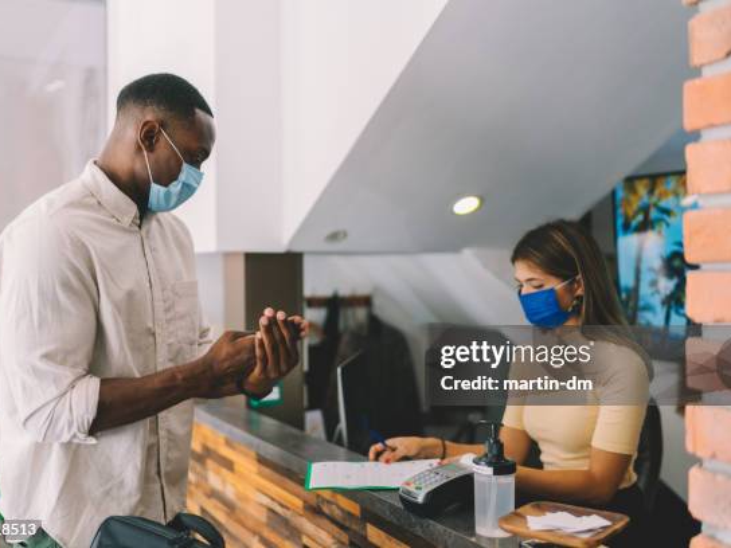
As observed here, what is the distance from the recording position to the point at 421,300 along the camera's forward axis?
393 centimetres

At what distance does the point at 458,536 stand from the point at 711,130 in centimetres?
90

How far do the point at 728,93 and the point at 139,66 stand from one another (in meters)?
2.63

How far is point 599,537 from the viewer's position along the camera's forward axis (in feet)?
3.78

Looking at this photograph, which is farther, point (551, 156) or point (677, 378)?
point (551, 156)

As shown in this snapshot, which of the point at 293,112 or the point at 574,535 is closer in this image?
the point at 574,535

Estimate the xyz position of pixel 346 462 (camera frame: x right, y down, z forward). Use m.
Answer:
(-0.05, 0.52, 1.88)

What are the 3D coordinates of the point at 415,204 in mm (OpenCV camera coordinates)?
(200, -275, 2730)

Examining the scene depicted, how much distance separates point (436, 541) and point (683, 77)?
1884mm

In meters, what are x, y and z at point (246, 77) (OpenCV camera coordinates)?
(-0.45, -0.74, 2.55)

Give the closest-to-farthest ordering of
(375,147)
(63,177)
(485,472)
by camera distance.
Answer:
(485,472), (375,147), (63,177)

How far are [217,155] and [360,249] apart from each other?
0.75 meters

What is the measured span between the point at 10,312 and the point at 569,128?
1.98 metres

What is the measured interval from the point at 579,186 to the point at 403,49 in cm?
133

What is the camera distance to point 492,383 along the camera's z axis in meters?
1.19

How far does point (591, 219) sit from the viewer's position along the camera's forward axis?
3835mm

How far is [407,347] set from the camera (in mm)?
4233

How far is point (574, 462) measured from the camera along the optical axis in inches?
67.9

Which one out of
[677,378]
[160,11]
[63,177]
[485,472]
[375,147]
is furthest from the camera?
[63,177]

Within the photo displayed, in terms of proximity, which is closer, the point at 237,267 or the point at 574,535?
the point at 574,535

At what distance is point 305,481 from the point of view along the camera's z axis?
185cm

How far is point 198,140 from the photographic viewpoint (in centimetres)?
155

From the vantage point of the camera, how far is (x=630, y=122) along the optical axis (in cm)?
263
